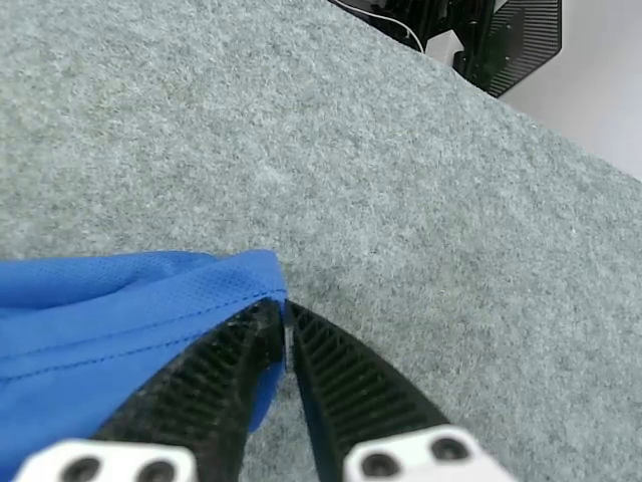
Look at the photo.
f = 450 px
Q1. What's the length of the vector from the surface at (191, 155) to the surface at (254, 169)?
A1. 3.0 cm

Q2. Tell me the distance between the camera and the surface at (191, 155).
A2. 21.3 cm

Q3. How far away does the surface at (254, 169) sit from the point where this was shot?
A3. 21.8 cm

